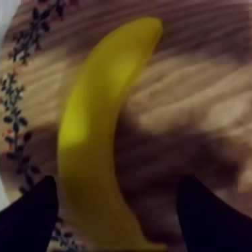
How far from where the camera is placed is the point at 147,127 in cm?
15.7

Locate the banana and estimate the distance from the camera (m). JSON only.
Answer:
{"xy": [96, 134], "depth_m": 0.133}

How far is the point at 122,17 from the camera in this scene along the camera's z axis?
0.145 metres

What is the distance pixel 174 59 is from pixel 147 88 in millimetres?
23

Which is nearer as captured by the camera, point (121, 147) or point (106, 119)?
point (106, 119)

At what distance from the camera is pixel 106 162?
138mm

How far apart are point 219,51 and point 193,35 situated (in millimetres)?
18

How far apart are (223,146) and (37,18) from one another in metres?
0.141

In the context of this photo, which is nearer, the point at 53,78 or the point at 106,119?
the point at 106,119

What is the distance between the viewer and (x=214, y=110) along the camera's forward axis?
0.150 m

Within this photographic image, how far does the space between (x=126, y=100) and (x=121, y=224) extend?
74mm

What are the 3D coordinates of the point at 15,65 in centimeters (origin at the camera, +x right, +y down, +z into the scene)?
(-7.1, -3.9, 15.5)

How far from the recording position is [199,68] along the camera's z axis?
0.147 metres

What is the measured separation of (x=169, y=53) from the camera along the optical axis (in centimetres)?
14.8

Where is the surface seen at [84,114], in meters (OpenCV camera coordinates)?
(-0.021, -0.006, 0.129)

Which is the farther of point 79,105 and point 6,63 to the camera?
point 6,63

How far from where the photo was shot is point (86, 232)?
149 millimetres

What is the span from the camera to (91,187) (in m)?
0.138
